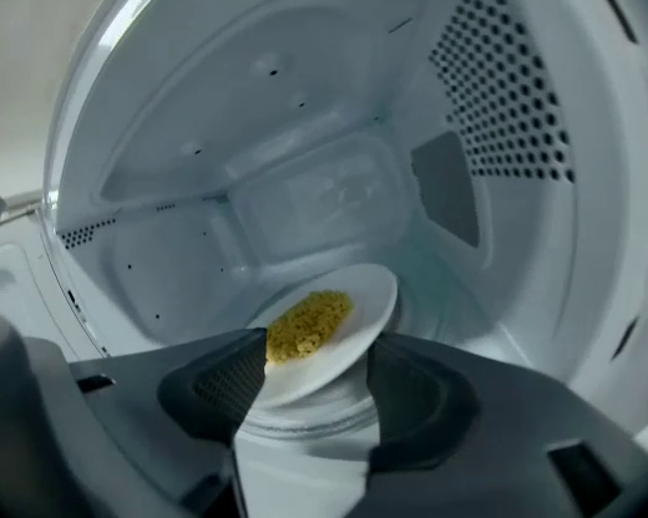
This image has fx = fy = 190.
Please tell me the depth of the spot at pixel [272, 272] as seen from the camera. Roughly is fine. roughly 35 cm
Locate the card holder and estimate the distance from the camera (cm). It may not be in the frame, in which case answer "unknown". unknown
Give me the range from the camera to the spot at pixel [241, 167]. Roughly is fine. roughly 25 cm
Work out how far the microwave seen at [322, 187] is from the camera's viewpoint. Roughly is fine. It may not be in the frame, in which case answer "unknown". roughly 28 cm
